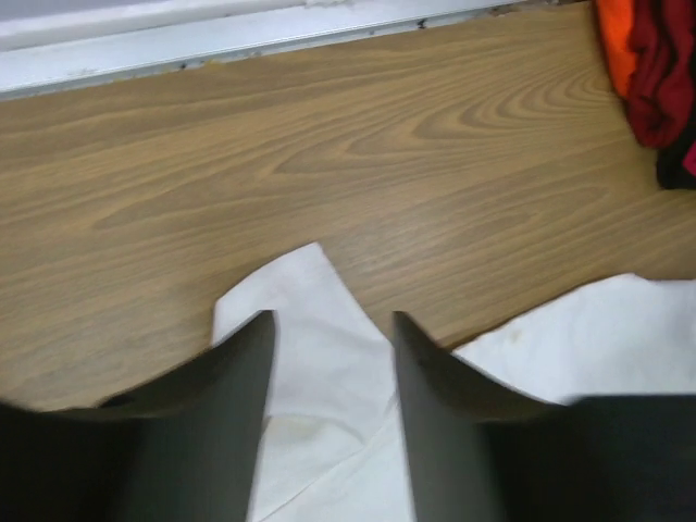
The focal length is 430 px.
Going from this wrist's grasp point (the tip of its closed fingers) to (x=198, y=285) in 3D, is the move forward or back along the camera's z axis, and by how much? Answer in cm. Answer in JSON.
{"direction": "forward", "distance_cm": 8.0}

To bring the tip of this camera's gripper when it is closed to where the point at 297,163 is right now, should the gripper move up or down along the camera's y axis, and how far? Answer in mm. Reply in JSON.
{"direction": "up", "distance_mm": 78}

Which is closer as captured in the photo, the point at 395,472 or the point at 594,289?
the point at 395,472

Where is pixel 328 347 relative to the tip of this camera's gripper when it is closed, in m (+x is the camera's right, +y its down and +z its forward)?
(-0.006, 0.028, 0.095)

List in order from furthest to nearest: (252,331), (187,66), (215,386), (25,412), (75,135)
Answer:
1. (187,66)
2. (75,135)
3. (252,331)
4. (215,386)
5. (25,412)

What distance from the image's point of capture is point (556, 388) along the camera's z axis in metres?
0.29

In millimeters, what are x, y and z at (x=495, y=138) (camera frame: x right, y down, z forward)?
(97, -86, 285)

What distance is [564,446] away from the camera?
3.7cm

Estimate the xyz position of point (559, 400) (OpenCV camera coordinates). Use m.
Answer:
(0.144, 0.093, 0.291)

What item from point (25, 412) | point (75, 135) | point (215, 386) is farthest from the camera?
point (75, 135)

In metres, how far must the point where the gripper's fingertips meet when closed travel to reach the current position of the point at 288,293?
0.09

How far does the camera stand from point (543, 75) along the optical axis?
0.981ft

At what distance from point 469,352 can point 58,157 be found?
0.26 metres

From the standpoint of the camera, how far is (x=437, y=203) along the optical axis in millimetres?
271

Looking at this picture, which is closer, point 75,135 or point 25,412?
point 25,412

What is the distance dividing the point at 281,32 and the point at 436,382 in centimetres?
24.3

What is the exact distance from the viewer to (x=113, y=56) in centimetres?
22.4

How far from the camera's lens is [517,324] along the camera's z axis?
11.05 inches

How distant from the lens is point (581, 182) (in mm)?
305

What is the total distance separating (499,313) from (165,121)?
23.2cm

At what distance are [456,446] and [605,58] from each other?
359mm

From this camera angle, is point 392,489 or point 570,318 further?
point 570,318

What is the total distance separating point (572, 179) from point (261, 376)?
0.27 metres

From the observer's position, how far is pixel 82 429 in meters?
0.04

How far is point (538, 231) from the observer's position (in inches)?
11.52

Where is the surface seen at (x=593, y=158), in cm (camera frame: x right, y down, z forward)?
(17.7, -7.9, 30.9)
